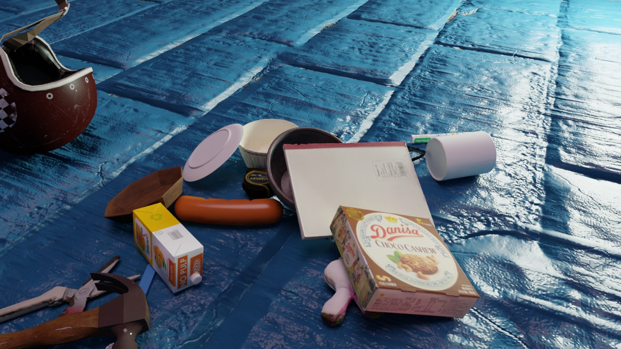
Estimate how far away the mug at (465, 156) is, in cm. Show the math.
Opposite edges: (425, 161), (495, 149)
Actual span ≈ 12.3 cm
Apparent span = √((495 − 425)² + (161 − 149)²) = 71 px
Focal length ≈ 450 px
Depth = focal length × actual span ÷ apparent span = 450 × 12.3 ÷ 71 = 78.0 cm
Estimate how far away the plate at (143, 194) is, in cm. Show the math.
Opposite edges: (104, 212), (182, 181)
Actual span ≈ 12.8 cm
Apparent span = √((182 − 104)² + (212 − 181)²) = 84 px
Depth = focal length × actual span ÷ apparent span = 450 × 12.8 ÷ 84 = 68.6 cm
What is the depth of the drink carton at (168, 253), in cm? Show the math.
Opposite edges: (133, 210), (200, 282)
Actual span ≈ 13.0 cm
Apparent span = √((200 − 133)² + (282 − 210)²) = 98 px
Depth = focal length × actual span ÷ apparent span = 450 × 13.0 ÷ 98 = 59.7 cm
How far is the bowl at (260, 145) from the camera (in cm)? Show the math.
Opposite edges: (242, 126), (297, 126)
Actual span ≈ 9.6 cm
Apparent span = 297 − 242 = 55 px
Depth = focal length × actual span ÷ apparent span = 450 × 9.6 ÷ 55 = 78.5 cm
